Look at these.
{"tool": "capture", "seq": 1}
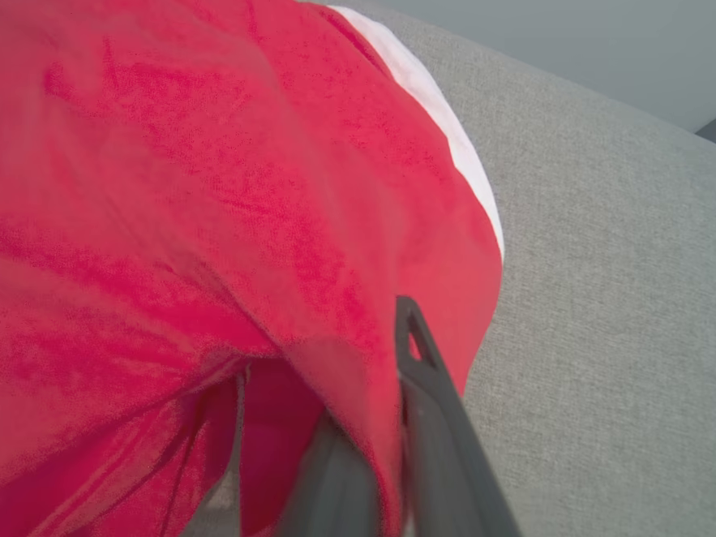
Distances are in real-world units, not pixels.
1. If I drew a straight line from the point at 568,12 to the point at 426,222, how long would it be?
Roughly 17.4 in
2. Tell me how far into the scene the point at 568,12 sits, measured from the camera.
Roughly 16.9 in
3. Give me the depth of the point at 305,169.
Roughly 5.3 in
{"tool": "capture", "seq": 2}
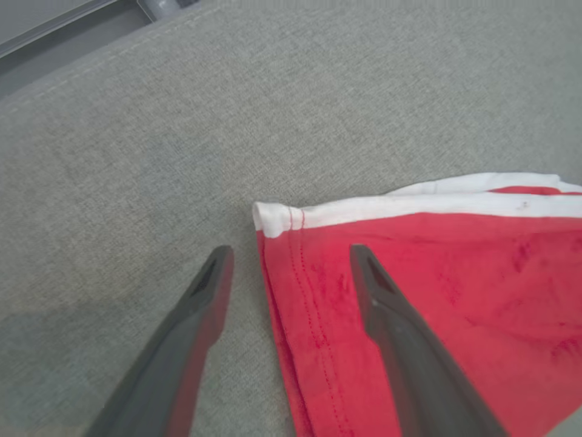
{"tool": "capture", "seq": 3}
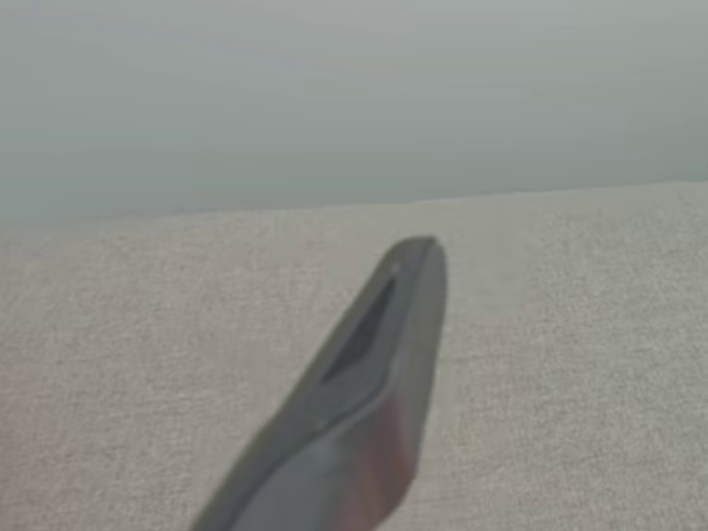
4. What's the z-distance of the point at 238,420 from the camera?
Roughly 14.5 in
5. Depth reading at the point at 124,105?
Roughly 27.7 in
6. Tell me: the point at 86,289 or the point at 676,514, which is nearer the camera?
The point at 676,514
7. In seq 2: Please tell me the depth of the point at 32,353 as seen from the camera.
Roughly 5.0 in
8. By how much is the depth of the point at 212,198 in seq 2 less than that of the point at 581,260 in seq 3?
10.2 in
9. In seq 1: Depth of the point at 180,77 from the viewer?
Roughly 5.7 in
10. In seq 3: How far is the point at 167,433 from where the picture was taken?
Roughly 14.5 in
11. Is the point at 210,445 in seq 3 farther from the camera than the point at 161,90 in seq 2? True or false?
True
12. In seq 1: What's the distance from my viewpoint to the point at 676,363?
Roughly 7.4 in
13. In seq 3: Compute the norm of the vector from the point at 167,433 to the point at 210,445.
Roughly 0.7 in
